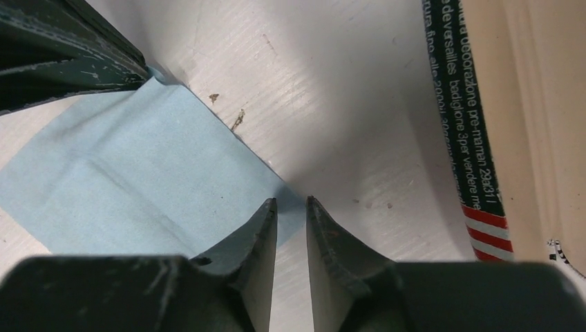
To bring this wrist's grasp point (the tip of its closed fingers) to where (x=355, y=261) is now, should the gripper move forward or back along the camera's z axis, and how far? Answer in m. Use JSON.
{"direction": "back", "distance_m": 0.078}

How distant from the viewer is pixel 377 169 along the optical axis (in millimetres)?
145

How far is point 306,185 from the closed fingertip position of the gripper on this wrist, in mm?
12

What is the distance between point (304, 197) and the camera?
0.501 feet

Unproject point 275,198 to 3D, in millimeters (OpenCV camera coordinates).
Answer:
(-9, 15, 155)

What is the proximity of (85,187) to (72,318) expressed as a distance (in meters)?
0.166

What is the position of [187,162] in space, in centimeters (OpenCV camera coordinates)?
(-5.5, -0.3, 15.4)

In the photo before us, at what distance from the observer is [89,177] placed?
163 millimetres

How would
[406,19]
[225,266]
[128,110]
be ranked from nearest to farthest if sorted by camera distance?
[225,266], [406,19], [128,110]

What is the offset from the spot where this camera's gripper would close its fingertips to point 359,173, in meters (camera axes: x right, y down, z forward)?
(0.034, -0.015, -0.003)

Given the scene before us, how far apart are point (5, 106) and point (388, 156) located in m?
0.152

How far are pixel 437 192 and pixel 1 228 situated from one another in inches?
9.85

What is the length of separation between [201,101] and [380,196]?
10.0 centimetres

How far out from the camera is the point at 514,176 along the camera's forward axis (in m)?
0.135

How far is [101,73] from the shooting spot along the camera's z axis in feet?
0.386

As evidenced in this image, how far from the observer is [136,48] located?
0.131 meters

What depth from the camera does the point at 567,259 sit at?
0.452ft

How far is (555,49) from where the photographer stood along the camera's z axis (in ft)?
0.403

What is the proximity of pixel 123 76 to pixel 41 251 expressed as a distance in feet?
0.438

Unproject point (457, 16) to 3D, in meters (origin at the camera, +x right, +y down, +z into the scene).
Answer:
(0.043, -0.040, 0.078)

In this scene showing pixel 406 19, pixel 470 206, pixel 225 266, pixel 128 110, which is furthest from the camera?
pixel 128 110

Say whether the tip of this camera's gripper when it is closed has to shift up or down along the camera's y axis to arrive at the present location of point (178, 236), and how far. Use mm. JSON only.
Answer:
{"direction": "down", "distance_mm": 21}

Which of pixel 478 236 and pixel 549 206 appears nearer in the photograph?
pixel 478 236

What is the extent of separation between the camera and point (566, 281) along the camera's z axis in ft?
0.104

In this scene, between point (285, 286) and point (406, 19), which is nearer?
point (406, 19)

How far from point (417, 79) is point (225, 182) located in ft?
0.343

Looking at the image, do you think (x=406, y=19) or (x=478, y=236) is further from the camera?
(x=406, y=19)
